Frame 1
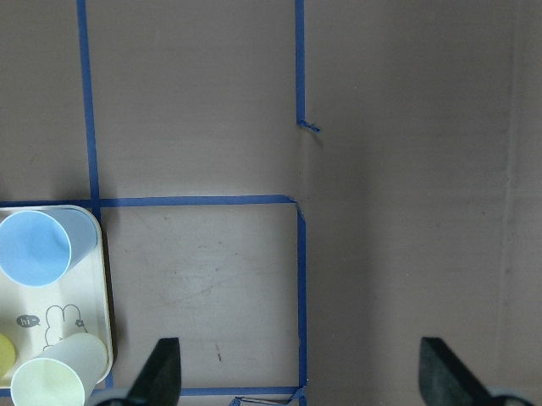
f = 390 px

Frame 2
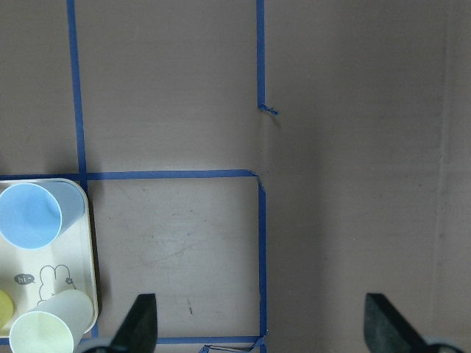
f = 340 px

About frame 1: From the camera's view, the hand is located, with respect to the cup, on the right.
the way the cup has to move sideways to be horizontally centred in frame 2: right.
